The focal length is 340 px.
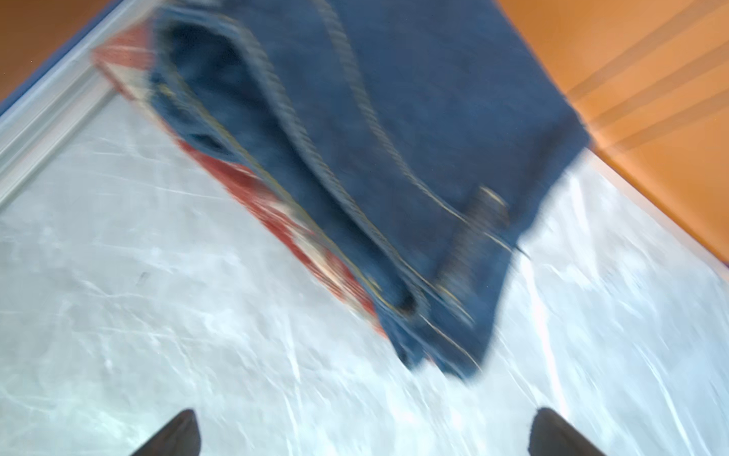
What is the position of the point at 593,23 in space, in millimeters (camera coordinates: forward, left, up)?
(271, -182, 151)

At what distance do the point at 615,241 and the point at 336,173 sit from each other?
1.026ft

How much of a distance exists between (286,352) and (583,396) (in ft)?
0.792

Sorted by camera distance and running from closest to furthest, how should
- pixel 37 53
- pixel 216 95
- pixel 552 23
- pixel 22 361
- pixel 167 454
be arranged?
pixel 167 454 < pixel 216 95 < pixel 22 361 < pixel 37 53 < pixel 552 23

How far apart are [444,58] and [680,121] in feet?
0.835

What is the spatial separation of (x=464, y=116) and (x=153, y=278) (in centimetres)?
20.0

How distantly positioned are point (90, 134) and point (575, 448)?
27.3cm

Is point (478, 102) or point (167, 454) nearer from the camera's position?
point (167, 454)

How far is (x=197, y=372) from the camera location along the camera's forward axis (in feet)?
0.659

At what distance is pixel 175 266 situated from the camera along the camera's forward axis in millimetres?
209

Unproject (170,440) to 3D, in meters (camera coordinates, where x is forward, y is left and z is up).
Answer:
(0.079, 0.045, -0.046)

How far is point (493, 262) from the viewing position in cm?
15.7

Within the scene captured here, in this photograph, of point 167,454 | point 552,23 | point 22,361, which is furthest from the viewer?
point 552,23

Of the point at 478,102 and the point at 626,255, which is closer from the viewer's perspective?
the point at 478,102

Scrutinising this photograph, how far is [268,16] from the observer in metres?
0.109

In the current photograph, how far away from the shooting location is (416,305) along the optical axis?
0.163 m

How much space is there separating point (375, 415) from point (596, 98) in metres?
0.324

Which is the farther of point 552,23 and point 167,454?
point 552,23

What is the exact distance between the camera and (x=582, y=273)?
0.298m

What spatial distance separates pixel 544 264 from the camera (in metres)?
0.288

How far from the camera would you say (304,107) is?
117 millimetres

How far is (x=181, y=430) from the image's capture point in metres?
0.083

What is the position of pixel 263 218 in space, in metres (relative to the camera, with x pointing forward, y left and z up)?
(0.222, 0.066, 0.005)
